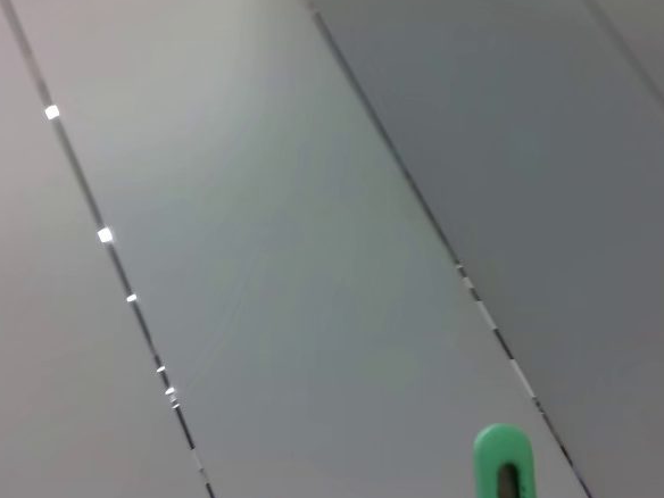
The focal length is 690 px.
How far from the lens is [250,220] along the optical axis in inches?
35.12

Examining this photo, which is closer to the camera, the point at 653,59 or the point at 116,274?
the point at 653,59

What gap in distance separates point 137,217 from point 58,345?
0.178 m

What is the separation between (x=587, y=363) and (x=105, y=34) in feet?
2.457

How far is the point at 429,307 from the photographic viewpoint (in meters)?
0.894

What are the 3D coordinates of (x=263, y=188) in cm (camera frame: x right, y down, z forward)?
(-9.1, -8.1, 91.2)

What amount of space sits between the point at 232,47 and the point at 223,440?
1.779 feet

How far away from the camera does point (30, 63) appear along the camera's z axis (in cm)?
91.4

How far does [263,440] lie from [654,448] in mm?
417

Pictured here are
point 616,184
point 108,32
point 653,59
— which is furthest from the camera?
point 108,32

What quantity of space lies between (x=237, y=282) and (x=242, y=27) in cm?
38.8

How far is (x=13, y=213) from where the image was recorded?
833 mm

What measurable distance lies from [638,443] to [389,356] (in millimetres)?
290

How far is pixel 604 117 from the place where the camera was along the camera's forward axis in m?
0.620

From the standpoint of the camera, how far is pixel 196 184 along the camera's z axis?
0.896m

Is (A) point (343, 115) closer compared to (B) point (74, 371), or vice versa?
(B) point (74, 371)

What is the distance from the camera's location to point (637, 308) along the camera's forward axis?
0.665 metres

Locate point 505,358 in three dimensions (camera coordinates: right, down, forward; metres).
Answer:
(0.223, 0.141, 0.886)

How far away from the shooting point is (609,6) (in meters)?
0.578

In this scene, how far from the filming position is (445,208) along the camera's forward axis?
0.908 meters

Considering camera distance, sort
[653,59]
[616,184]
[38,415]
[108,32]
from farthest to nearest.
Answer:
[108,32]
[38,415]
[616,184]
[653,59]

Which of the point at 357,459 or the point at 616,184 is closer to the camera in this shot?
the point at 616,184

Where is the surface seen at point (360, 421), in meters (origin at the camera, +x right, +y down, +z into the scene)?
(0.035, 0.205, 0.822)
